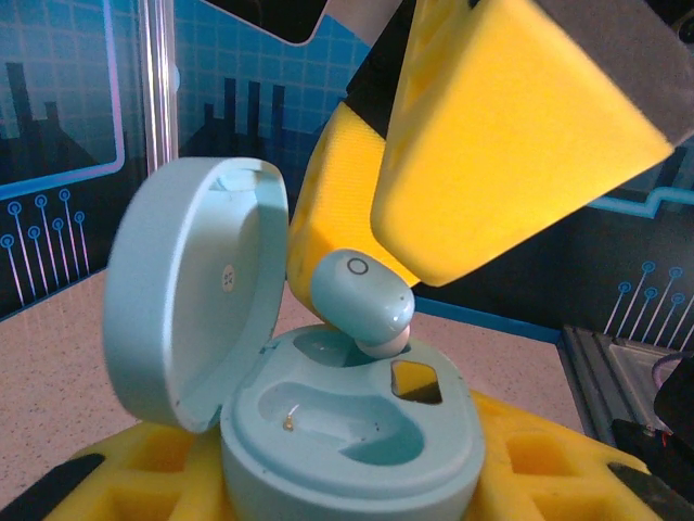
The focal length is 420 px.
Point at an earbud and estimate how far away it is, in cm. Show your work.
Location: (363, 299)
Opposite edges: (341, 329), (388, 269)
Apparent span = √((388 - 341)² + (329 - 269)²) = 76 px
Physical span ≈ 1.4 cm
Depth = focal length × physical span / apparent span = 420 × 1.4 / 76 = 7.7 cm
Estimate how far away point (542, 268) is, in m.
0.653
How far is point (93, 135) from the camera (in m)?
0.621
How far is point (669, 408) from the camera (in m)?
0.357
